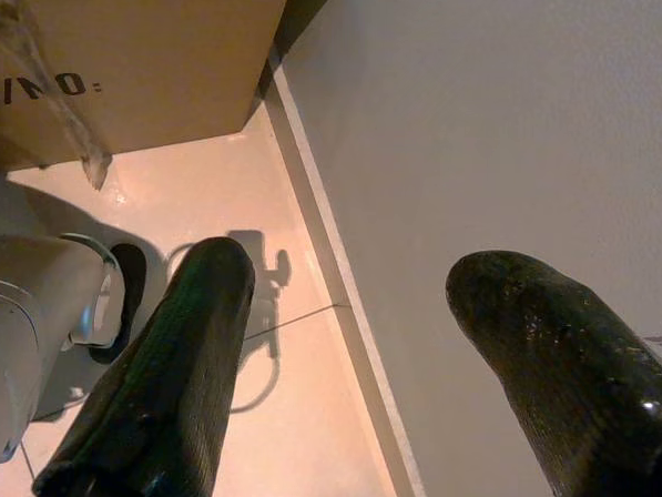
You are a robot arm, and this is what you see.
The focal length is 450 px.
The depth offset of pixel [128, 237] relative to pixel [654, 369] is 61.9 cm.
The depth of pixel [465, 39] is 38.0 cm.
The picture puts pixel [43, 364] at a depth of 22.1 cm.
